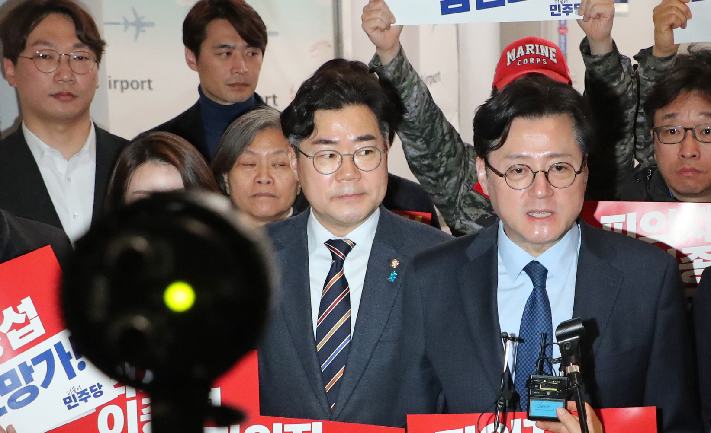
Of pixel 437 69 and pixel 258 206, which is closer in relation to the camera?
pixel 258 206

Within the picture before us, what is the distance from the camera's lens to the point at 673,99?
3.41 metres

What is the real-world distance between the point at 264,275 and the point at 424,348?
189cm

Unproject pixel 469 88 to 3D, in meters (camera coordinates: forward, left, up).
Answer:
(9.88, -0.97, 1.08)

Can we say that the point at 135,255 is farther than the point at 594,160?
No

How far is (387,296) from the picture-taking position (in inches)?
108

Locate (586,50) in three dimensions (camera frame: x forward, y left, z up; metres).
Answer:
(4.01, -0.80, 0.57)

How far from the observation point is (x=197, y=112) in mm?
4370

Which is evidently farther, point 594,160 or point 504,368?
point 594,160

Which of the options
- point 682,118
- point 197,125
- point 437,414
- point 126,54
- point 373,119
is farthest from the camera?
point 126,54

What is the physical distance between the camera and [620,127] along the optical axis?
407 centimetres

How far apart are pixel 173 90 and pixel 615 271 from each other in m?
6.43

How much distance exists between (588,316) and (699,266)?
0.99 metres

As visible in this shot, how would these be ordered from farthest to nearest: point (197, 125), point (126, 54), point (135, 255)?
1. point (126, 54)
2. point (197, 125)
3. point (135, 255)

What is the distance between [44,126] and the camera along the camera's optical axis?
3.87 metres

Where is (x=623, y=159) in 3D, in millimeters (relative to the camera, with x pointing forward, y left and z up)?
(3988, -929, 202)

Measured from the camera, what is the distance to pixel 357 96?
2.90 meters

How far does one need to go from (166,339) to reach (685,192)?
116 inches

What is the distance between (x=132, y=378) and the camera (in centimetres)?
74

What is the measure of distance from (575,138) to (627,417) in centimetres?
64

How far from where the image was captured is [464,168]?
4.07 meters

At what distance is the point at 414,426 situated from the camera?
94.4 inches

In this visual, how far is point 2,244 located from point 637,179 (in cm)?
195
